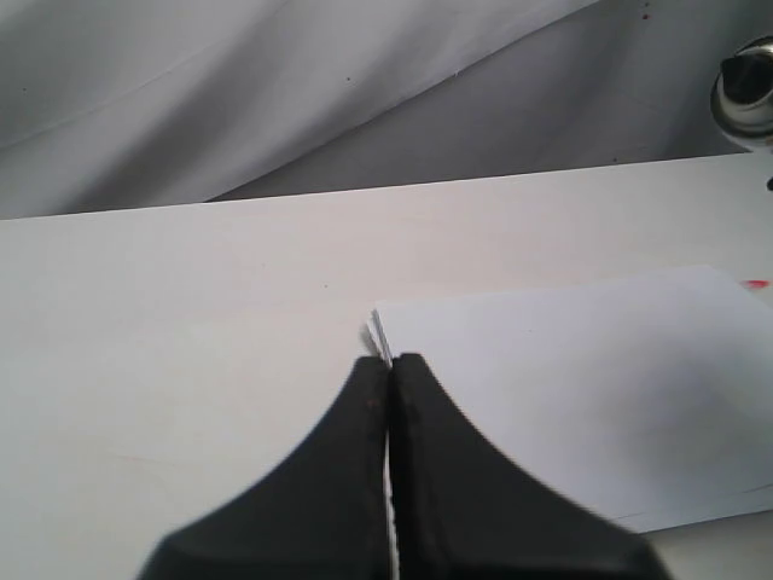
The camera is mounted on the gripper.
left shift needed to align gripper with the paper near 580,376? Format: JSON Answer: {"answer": false}
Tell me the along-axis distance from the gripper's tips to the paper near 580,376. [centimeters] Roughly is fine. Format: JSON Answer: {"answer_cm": 26}
